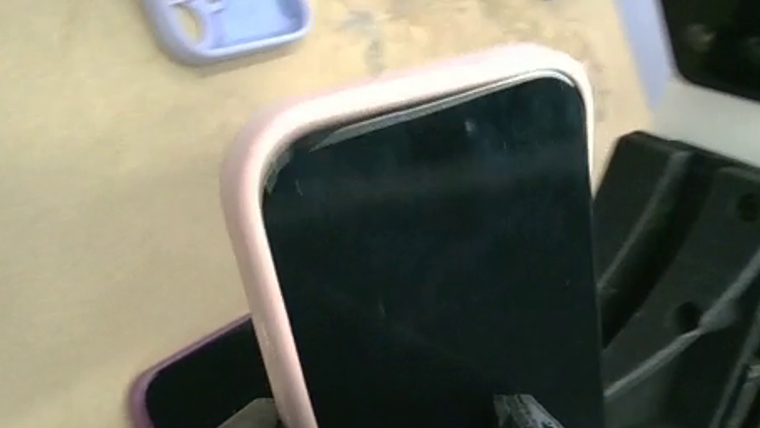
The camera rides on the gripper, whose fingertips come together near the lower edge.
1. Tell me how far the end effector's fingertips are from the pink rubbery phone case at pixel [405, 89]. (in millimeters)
about 65 millimeters
